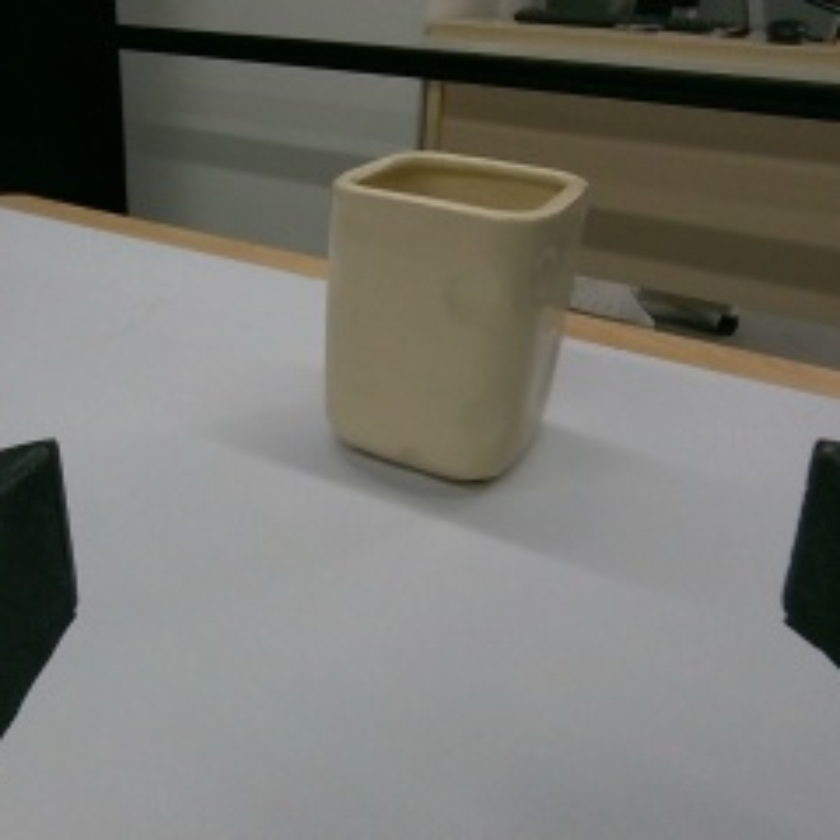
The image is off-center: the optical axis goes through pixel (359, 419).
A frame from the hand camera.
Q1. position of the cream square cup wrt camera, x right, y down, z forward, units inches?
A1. (1.2, -2.4, 9.7)

